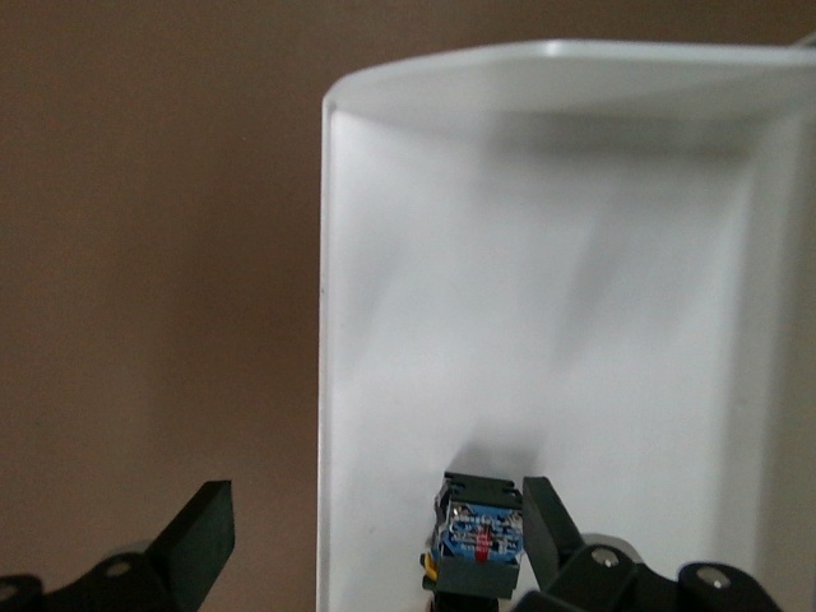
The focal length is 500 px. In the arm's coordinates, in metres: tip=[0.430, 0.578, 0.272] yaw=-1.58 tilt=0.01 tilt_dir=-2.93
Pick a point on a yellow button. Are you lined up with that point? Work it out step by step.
Yellow button: pixel (430, 568)
Spot straight below the gripper: (394, 336)
Offset right in the image ~ 0.022 m
Offset up in the image ~ -0.093 m
Image right, in the arm's axes = (cos(yaw), sin(yaw)) = (cos(-1.58), sin(-1.58)) = (-0.009, -1.000)
Image up, in the arm's axes = (-sin(yaw), cos(yaw)) = (1.000, -0.009)
Move = offset right * image right + offset up * image up = 0.022 * (-0.009, -1.000) + (-0.093) * (1.000, -0.009) = (-0.093, -0.021) m
New position = tip + move = (0.430, 0.578) + (-0.093, -0.021) = (0.337, 0.557) m
Length of the move = sqrt((-0.093)**2 + (-0.021)**2) = 0.095 m
Lined up (within 0.02 m)? 0.095 >= 0.02, so no
